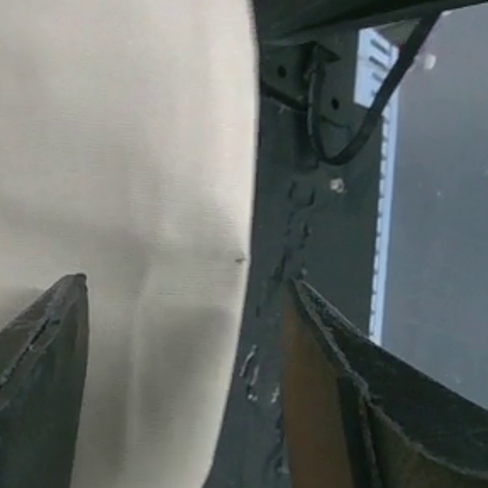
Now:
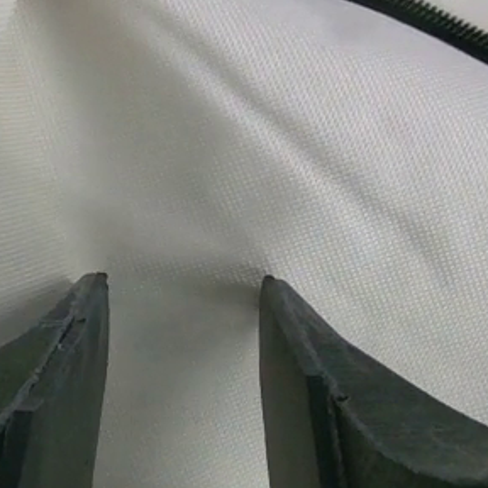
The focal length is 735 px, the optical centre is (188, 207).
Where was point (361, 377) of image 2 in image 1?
on the gripper
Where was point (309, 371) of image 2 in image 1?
on the gripper
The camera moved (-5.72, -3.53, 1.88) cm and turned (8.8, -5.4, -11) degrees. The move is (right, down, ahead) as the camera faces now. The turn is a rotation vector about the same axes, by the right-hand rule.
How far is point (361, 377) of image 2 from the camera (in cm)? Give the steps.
Same point in image 1: it moves with the camera, so can't triangulate
Depth by eye ≈ 9.4 cm
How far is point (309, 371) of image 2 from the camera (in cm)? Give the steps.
Same point in image 1: it moves with the camera, so can't triangulate
Depth by eye ≈ 9.5 cm
